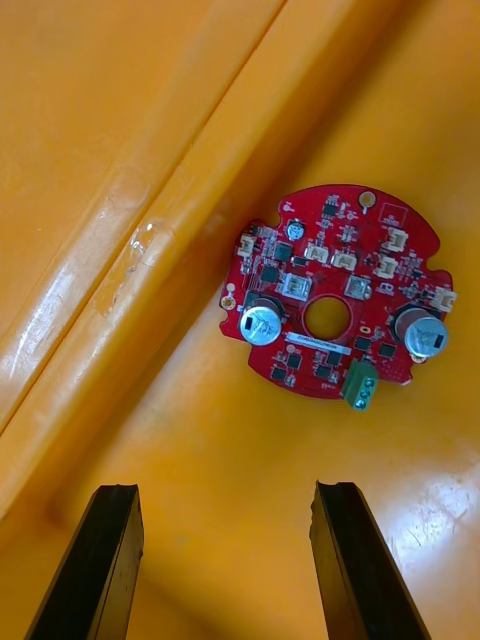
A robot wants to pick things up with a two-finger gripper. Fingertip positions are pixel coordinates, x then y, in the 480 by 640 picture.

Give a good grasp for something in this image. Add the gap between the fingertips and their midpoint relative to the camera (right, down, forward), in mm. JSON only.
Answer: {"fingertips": [[319, 290], [339, 220]], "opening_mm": 29, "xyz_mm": [39, -22, 157]}

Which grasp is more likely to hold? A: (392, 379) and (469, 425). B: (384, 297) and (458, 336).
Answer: B

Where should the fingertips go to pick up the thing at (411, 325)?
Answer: [[381, 281], [461, 358]]

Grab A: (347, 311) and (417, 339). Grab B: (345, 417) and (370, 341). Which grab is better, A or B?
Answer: B

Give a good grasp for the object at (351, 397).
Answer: [[323, 370], [392, 392]]

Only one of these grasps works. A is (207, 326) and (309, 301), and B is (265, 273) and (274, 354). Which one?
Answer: B

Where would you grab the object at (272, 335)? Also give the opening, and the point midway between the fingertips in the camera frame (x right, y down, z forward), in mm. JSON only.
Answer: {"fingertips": [[240, 344], [274, 284]], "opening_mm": 30, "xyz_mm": [11, 2, 164]}

